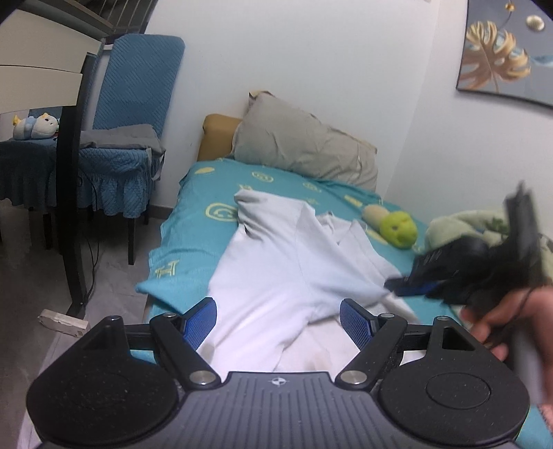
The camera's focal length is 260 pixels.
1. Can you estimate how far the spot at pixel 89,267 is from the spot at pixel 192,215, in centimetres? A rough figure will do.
The direct distance between the spot at pixel 192,215 and the spot at pixel 89,267 works out to 60 centimeters.
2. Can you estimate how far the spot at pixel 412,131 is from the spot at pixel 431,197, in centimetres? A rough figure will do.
The actual distance between the spot at pixel 431,197 and the spot at pixel 412,131 is close to 45 centimeters.
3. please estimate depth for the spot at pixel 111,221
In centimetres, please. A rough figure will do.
The z-distance from the camera to the spot at pixel 111,221 is 103 centimeters.
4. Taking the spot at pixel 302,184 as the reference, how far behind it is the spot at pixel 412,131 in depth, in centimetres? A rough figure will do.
The spot at pixel 412,131 is more remote from the camera than the spot at pixel 302,184 by 34 centimeters.
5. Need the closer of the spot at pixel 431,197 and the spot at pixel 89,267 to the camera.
Of the spot at pixel 431,197 and the spot at pixel 89,267, the lower depth value goes to the spot at pixel 89,267.
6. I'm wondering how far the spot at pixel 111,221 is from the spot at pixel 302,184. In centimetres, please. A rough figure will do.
Between the spot at pixel 302,184 and the spot at pixel 111,221, the distance is 89 centimeters.
